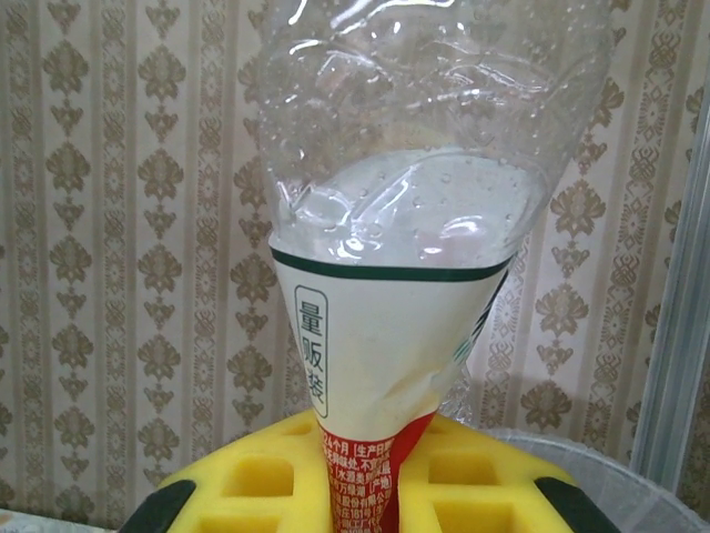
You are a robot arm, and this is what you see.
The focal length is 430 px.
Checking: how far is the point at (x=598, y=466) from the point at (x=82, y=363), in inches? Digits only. 28.7
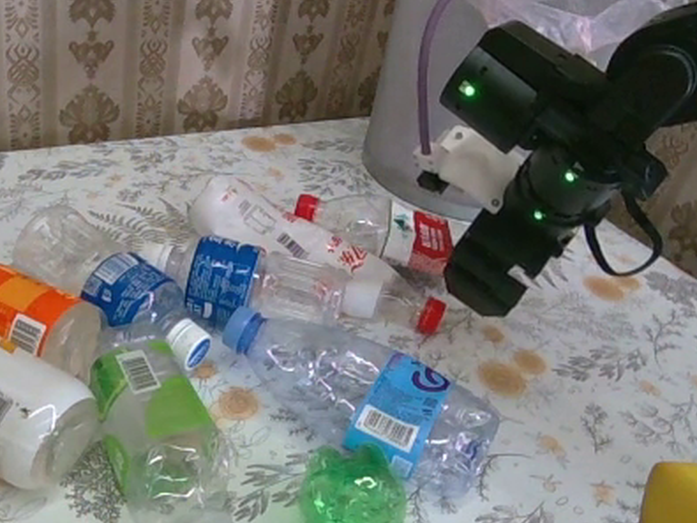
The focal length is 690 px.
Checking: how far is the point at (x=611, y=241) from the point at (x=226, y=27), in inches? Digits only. 19.9
